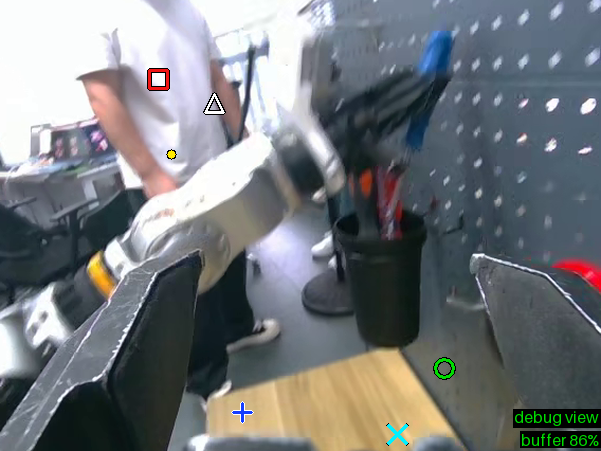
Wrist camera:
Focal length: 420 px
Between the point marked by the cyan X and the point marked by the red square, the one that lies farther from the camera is the point marked by the red square.
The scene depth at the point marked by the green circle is 0.48 metres.
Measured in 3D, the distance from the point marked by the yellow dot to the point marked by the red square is 0.19 metres.
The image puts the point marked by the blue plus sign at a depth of 0.56 metres.
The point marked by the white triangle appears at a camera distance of 1.16 metres.
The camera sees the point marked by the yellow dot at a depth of 1.09 metres.
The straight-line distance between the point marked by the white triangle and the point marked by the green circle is 0.94 metres.
